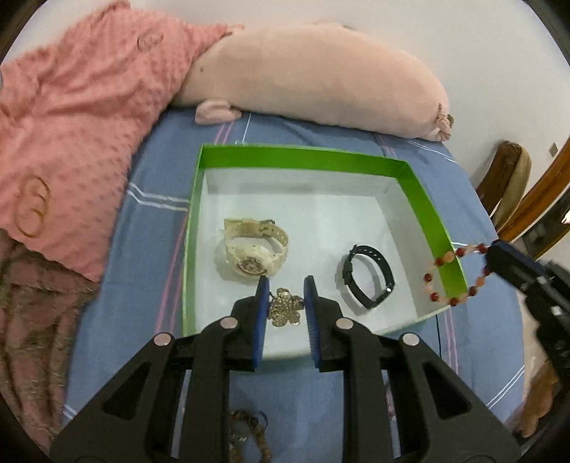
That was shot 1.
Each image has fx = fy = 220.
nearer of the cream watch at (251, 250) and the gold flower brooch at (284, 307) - the gold flower brooch
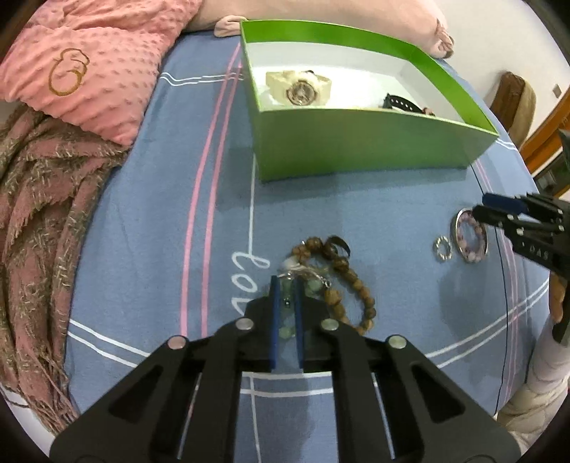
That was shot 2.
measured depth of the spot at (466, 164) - 20.0 cm
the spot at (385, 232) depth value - 16.4 cm
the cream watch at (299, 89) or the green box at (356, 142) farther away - the cream watch
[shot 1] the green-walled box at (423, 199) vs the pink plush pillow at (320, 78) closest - the green-walled box
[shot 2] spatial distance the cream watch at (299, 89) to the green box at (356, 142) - 8.8 cm
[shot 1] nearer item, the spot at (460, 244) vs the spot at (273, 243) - the spot at (273, 243)
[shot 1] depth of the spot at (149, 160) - 27.6 cm
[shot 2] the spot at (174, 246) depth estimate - 14.5 cm
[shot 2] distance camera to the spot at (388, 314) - 13.9 cm
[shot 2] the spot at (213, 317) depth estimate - 13.0 cm
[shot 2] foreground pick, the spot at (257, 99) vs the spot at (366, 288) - the spot at (257, 99)
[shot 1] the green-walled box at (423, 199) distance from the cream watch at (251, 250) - 22.6 cm
